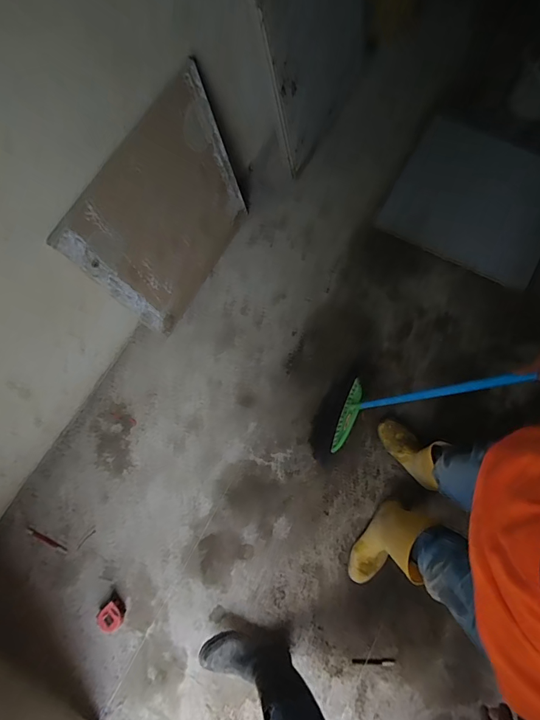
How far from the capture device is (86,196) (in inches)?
35.38

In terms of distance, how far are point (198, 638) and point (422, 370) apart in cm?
113.5

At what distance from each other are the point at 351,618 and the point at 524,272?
1.762 meters

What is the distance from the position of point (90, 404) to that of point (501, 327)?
4.915ft

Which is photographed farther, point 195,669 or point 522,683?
point 195,669

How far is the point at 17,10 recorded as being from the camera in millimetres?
709

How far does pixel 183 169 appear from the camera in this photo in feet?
3.653

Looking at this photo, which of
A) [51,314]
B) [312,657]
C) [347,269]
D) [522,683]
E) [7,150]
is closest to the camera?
[522,683]

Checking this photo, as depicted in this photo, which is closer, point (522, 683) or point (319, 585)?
point (522, 683)

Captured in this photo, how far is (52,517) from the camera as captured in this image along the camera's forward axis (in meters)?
1.275

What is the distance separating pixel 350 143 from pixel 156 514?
1.795m

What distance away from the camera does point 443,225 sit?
6.289 feet

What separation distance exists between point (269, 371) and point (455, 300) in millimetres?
746

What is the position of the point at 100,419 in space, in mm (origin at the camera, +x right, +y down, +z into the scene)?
(-593, 209, 1355)

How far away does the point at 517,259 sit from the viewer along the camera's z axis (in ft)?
6.271

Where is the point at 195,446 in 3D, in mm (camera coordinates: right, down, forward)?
(-254, 294, 1323)

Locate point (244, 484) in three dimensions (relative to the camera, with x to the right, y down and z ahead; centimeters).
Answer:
(-8.6, 41.4, 128.5)

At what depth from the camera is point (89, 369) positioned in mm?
1246

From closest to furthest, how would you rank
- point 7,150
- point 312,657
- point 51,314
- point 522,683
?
point 522,683 → point 7,150 → point 51,314 → point 312,657

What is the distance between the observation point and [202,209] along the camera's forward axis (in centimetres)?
125.7

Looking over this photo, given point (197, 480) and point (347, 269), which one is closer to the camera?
point (197, 480)

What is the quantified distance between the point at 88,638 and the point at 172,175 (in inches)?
55.70

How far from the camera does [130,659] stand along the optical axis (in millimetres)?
1170
